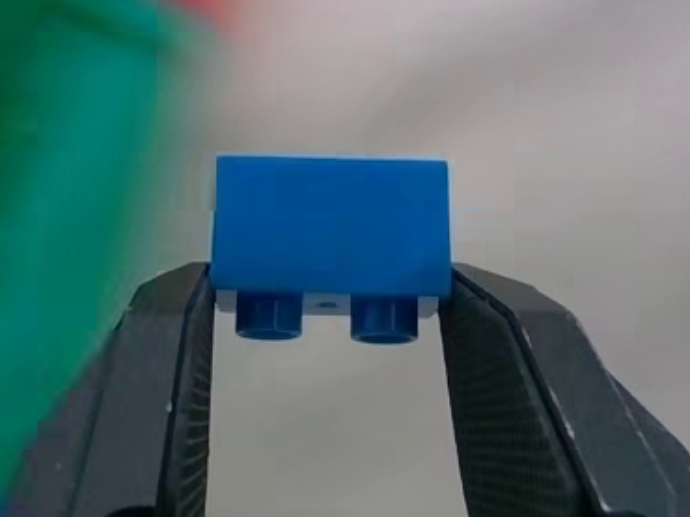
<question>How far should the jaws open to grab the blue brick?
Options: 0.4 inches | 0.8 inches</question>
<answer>0.8 inches</answer>
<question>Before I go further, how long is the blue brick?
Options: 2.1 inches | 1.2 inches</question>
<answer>1.2 inches</answer>
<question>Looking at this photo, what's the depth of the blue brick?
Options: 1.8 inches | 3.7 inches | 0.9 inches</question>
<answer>3.7 inches</answer>
